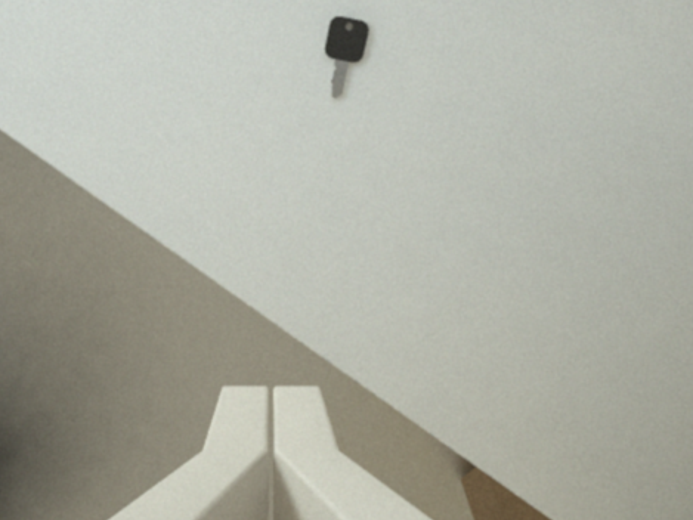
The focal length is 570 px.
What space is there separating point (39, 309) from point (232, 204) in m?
1.188

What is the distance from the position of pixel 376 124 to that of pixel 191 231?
134 mm

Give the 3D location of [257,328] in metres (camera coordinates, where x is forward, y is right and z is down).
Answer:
(1.380, -0.219, 0.170)

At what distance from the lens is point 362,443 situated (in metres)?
1.537

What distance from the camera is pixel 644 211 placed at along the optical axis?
0.380 meters

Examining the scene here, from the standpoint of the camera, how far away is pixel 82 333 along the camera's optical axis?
1353 millimetres

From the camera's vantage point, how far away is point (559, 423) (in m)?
0.441

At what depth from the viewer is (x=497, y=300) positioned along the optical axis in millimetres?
398

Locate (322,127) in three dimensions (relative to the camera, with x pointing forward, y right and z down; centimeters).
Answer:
(34.5, -1.5, -7.9)

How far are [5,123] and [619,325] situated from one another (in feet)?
1.377

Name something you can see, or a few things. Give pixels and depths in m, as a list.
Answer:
- key (345, 48): 0.325 m

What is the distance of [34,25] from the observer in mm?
310

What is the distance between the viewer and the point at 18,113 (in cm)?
32.7

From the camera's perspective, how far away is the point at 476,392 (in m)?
0.426
